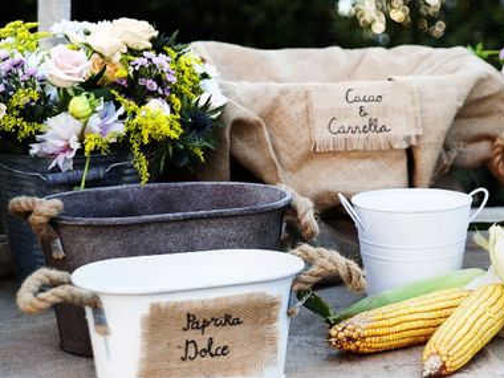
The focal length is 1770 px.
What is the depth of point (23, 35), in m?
2.260
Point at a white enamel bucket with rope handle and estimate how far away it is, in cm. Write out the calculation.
Location: (181, 318)
Edges: (19, 305), (287, 324)
Span in the image = √((287 - 19)² + (324 - 305)²) = 269 px
Physical span ≈ 29.1 cm
Distance from the camera = focal length · physical span / span in the image = 1770 · 29.1 / 269 = 191.5 cm
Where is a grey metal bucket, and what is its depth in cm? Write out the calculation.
Location: (159, 230)
Edges: (48, 261), (289, 192)
Span in the image = √((289 - 48)² + (261 - 192)²) = 251 px
Physical span ≈ 29.4 cm
Distance from the camera = focal length · physical span / span in the image = 1770 · 29.4 / 251 = 207.3 cm
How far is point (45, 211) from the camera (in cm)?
201.1
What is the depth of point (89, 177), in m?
2.214
